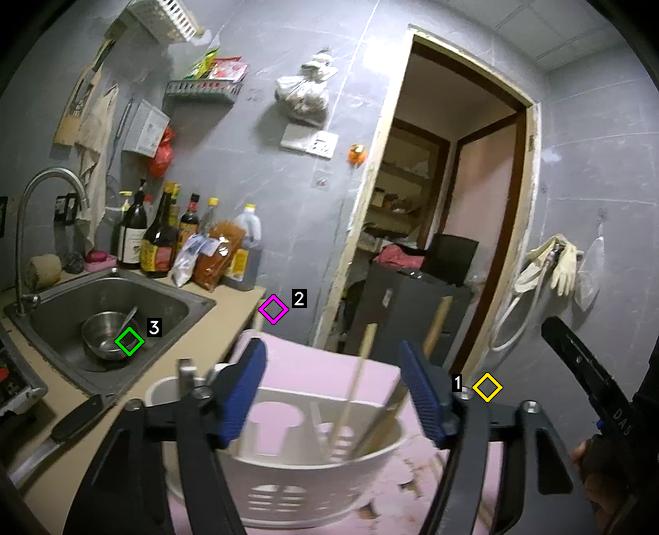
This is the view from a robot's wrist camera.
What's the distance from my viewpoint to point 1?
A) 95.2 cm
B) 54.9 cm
A) 95.2 cm
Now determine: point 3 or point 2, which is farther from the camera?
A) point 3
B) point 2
B) point 2
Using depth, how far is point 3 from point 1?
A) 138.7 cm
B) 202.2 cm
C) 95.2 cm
A) 138.7 cm
